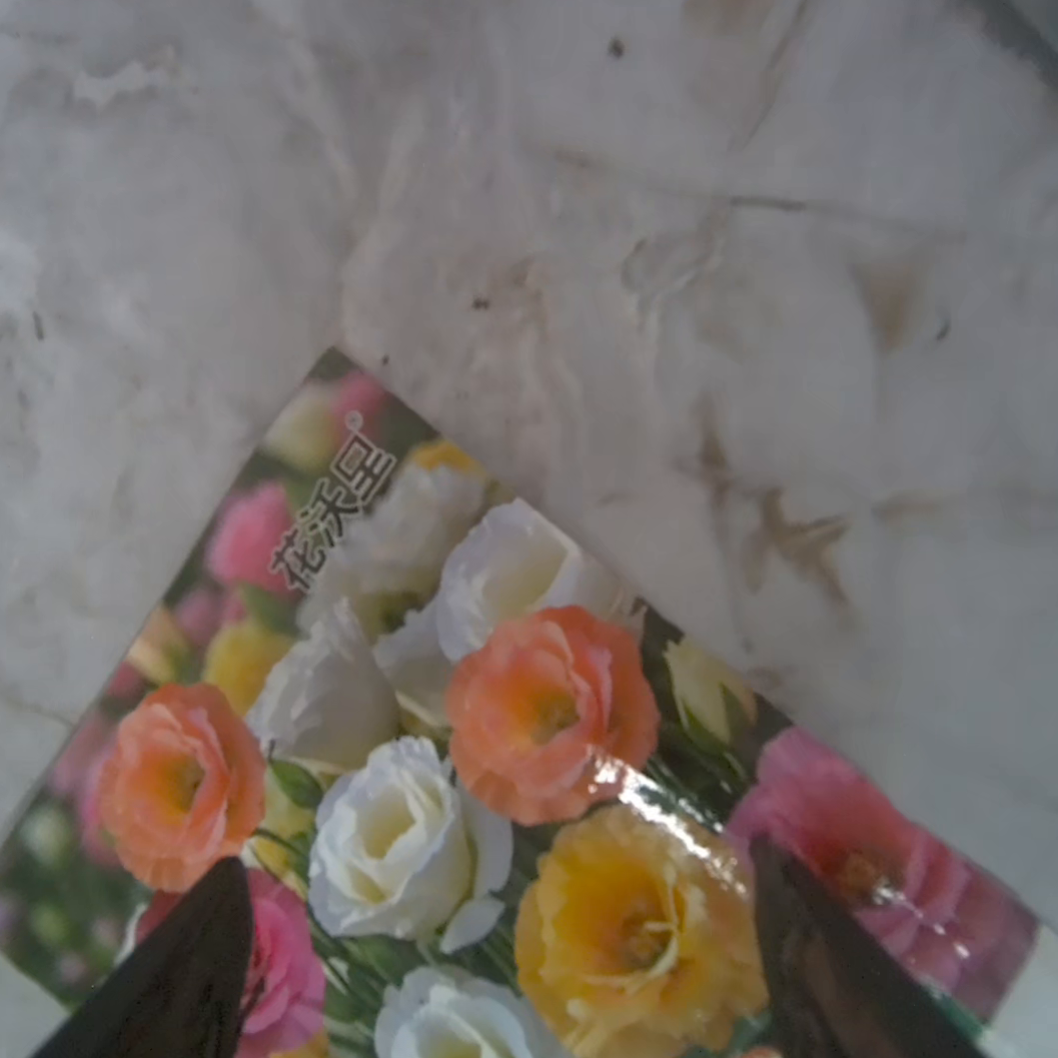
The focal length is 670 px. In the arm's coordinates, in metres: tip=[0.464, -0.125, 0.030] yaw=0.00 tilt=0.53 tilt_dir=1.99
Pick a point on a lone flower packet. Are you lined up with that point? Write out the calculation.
Lone flower packet: at (494, 745)
Where the gripper would land: (522, 861)
Gap right in the picture: about -0.005 m
Gap up in the picture: about 0.017 m
Picture right, in the arm's axes = (cos(yaw), sin(yaw)) = (cos(0.00), sin(0.00)) = (1.000, 0.000)
Picture up, in the arm's axes = (-sin(yaw), cos(yaw)) = (0.000, 1.000)
Move = gap right * picture right + gap up * picture up = -0.005 * (1.000, 0.000) + 0.017 * (0.000, 1.000) = (-0.005, 0.017) m
Goal = tip + move = (0.464, -0.125) + (-0.005, 0.017) = (0.459, -0.108) m
Length of the move = sqrt((-0.005)^2 + 0.017^2) = 0.018 m
Lined up (within 0.02 m)? 0.018 < 0.02, so yes
